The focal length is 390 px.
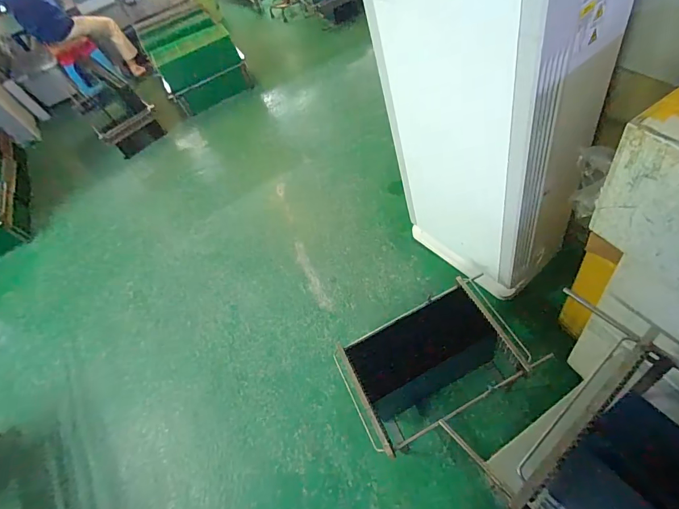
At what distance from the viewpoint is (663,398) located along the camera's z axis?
871 mm

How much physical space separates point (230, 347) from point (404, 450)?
911mm

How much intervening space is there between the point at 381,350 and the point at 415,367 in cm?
14.8

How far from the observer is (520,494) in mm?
616

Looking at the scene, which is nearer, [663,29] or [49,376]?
[663,29]

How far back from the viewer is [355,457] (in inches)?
56.47

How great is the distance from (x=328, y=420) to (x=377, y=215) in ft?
3.69

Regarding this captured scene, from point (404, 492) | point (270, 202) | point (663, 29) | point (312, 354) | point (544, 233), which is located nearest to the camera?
point (663, 29)

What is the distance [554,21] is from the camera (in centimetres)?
73.4

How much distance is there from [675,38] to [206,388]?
2060mm

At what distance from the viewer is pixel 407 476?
4.404 ft

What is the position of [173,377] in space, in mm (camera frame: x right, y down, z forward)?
(-722, 544, 1804)

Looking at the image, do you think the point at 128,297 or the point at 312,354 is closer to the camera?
the point at 312,354

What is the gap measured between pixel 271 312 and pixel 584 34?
1.60m

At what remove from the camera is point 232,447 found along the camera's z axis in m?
1.54

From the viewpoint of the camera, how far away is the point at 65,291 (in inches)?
96.02

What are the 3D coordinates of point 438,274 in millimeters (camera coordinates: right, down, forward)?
(493, 100, 1866)

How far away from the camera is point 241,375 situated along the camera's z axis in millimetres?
1753

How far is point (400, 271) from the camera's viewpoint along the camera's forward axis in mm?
1890

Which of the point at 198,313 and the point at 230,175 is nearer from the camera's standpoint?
the point at 198,313

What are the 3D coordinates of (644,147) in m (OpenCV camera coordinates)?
(0.486, -0.171, 0.572)

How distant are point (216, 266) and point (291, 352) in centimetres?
74.2

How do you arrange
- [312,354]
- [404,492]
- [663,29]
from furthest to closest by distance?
[312,354], [404,492], [663,29]
